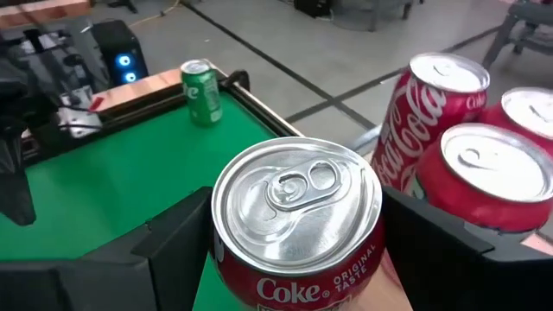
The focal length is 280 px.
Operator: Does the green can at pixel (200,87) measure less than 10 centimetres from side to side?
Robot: Yes.
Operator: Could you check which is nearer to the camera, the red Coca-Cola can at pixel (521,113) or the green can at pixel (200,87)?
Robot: The red Coca-Cola can.
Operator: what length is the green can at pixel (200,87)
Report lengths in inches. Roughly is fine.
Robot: 5 inches.
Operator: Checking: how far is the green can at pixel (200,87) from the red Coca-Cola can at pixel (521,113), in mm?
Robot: 465 millimetres.
